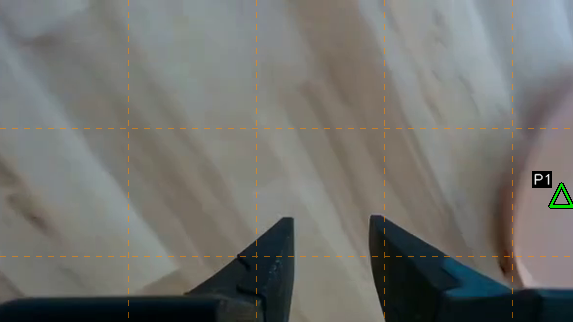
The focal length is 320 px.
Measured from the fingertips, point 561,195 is 17.9 centimeters away.
